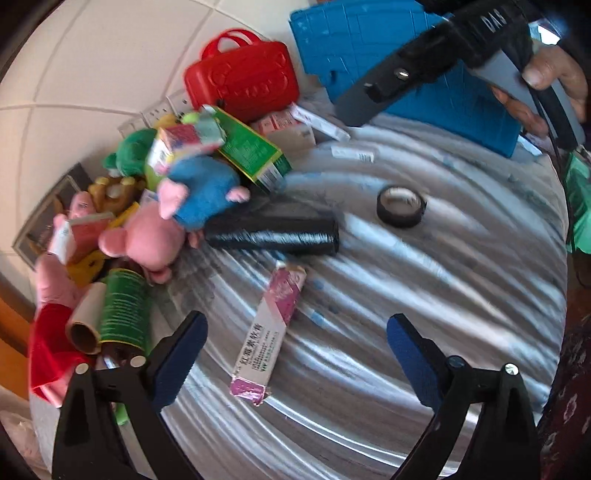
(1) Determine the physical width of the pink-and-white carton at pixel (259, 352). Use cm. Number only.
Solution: 2.8
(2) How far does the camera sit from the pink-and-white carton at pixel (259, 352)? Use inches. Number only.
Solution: 6.5
